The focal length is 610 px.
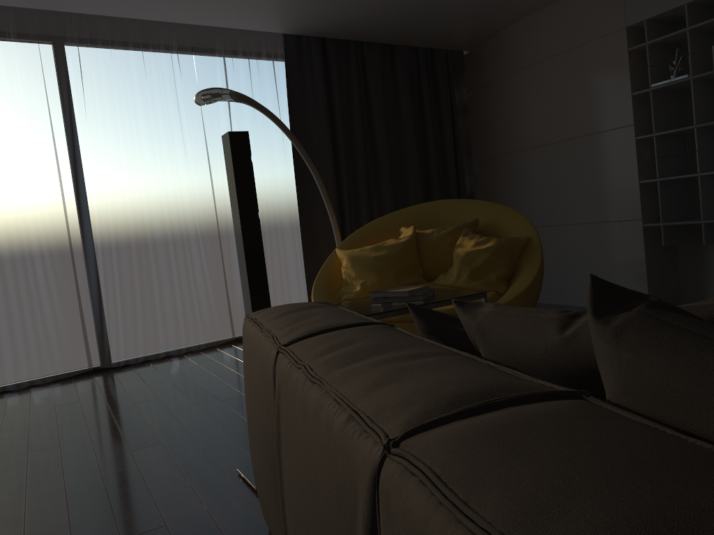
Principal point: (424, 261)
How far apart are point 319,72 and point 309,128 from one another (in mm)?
490

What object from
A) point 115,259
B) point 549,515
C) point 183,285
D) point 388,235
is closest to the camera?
point 549,515

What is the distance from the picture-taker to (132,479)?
2398mm

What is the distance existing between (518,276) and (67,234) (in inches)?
129

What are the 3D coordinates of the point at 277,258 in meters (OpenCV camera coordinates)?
(-1.31, -0.03, 5.46)

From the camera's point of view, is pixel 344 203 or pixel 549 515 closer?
pixel 549 515

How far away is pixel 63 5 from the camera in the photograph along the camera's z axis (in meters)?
3.95

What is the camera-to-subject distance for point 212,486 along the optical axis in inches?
88.4

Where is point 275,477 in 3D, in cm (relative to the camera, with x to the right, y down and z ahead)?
(-33, 48, 137)

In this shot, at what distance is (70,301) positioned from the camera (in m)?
4.48

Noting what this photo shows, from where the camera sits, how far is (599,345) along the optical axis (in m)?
0.71

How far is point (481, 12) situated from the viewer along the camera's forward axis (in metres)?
5.02

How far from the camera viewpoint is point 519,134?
5.54 metres

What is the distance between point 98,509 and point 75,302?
280cm

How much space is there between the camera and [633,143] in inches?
178

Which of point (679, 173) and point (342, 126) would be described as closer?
point (679, 173)

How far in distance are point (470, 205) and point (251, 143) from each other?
7.13 feet

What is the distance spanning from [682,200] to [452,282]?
1.99m

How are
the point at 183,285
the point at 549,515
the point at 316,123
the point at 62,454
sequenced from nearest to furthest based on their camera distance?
1. the point at 549,515
2. the point at 62,454
3. the point at 183,285
4. the point at 316,123

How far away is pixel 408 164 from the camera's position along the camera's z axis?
19.4 feet

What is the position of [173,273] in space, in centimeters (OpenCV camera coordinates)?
(-201, 10, 491)

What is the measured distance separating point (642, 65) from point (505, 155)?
1.60 metres

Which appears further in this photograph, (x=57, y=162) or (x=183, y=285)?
(x=183, y=285)
